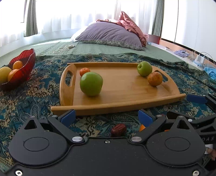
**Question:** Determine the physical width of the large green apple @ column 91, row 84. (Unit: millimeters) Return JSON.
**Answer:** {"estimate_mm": 53}

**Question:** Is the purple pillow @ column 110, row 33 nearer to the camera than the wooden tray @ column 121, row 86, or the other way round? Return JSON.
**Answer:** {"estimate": "wooden tray"}

